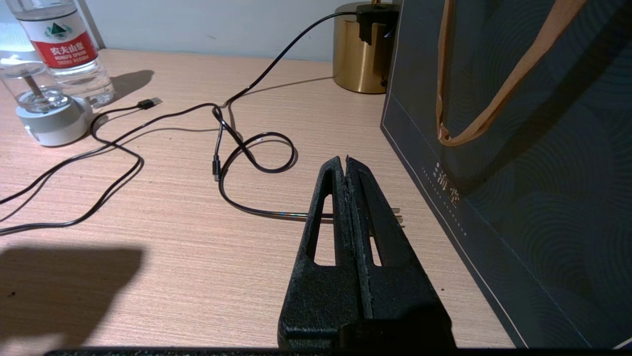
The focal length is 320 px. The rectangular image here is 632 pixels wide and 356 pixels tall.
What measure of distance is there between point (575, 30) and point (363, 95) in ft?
1.185

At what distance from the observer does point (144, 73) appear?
22.03 inches

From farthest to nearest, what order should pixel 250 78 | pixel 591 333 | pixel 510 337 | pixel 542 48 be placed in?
pixel 250 78 → pixel 510 337 → pixel 591 333 → pixel 542 48

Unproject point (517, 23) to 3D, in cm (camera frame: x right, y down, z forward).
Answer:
(12.0, -9.4, 19.0)

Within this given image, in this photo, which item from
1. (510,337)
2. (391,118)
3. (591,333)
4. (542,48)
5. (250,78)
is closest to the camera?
(542,48)

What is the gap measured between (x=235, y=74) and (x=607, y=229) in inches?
21.09

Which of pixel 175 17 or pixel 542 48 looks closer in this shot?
pixel 542 48

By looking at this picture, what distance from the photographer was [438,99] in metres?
0.260

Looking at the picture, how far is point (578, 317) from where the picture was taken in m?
0.183

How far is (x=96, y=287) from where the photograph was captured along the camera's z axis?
263mm

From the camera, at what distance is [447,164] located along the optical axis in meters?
0.294

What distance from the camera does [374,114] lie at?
468mm

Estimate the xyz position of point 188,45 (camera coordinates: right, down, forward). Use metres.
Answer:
(-0.256, -0.263, 0.623)

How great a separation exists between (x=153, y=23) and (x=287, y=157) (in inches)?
17.16

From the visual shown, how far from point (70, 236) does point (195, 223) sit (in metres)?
0.116

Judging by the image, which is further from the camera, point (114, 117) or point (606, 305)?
point (114, 117)

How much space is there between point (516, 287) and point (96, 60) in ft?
1.854

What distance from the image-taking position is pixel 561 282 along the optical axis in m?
0.191

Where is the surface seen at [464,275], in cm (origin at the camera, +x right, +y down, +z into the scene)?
(13.0, 8.5, 28.2)

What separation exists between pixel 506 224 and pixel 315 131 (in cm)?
26.8

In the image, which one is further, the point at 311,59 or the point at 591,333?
the point at 311,59

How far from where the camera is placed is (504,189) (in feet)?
0.743

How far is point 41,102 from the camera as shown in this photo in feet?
1.234
